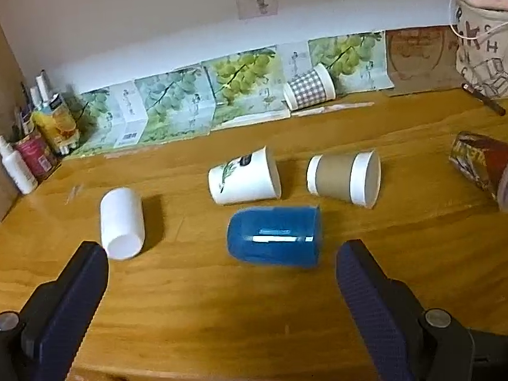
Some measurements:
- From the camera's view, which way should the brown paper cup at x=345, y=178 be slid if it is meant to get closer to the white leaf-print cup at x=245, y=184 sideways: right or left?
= left
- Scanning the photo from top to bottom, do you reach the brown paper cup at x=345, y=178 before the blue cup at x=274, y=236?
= yes
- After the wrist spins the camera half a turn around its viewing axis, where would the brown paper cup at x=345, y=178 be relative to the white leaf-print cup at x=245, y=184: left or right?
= left
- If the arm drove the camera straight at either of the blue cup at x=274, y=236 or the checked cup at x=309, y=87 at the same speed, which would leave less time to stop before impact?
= the blue cup
